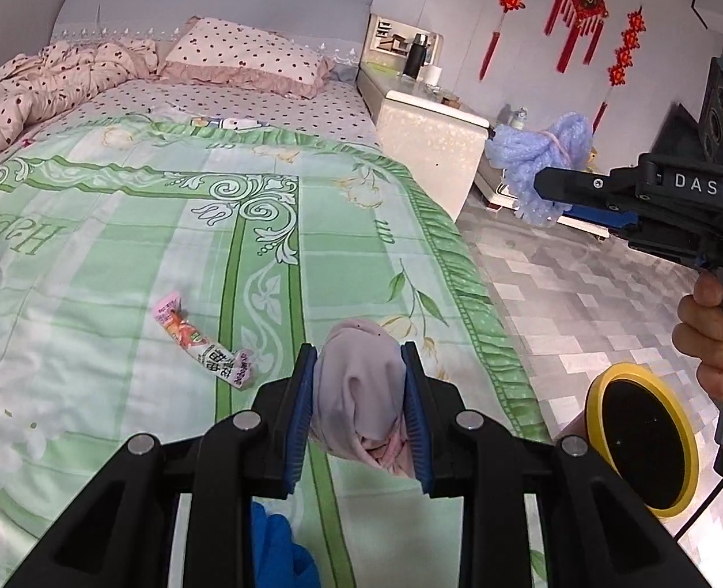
The spot at [118, 89] sits 99.6 cm from the camera.
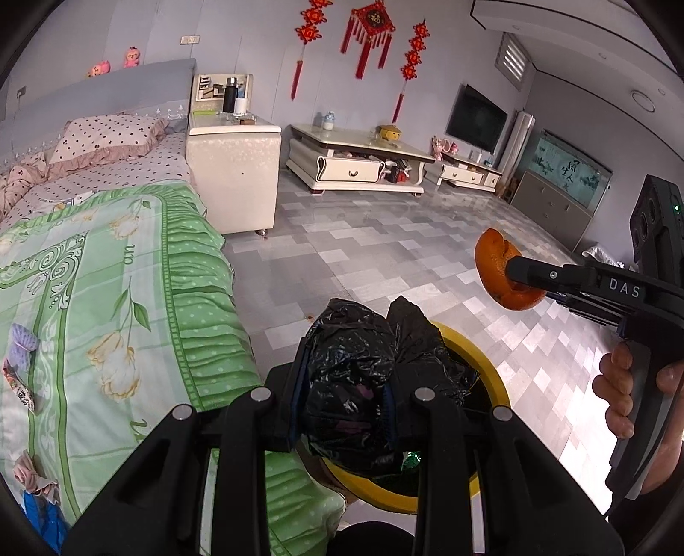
The spot at [311, 292] sits 115.8 cm from the camera.
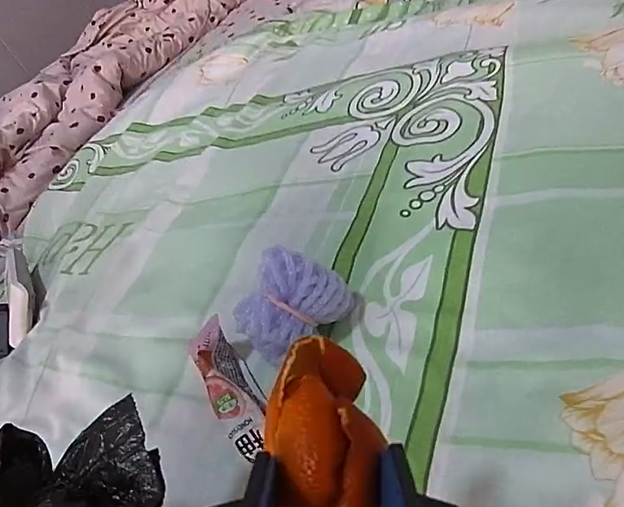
The spot at [23, 138] sits 104.5 cm from the camera.
